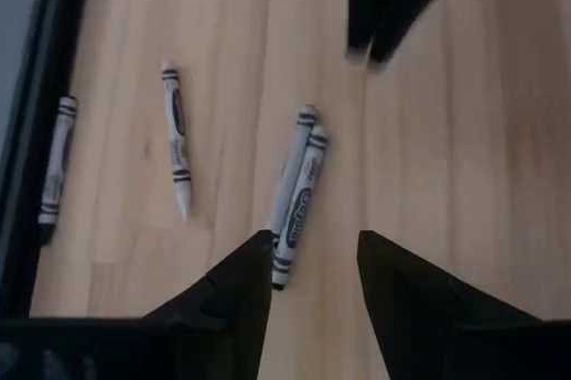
### Is the grey crayon at 68,102 inside a full-height crop that spans from the image's right edge to the gripper?
no

### Dragging the mouse pointer from the white crayon at 283,254 to the grey crayon at 68,102 in this image, which way would it move, right or left?
left

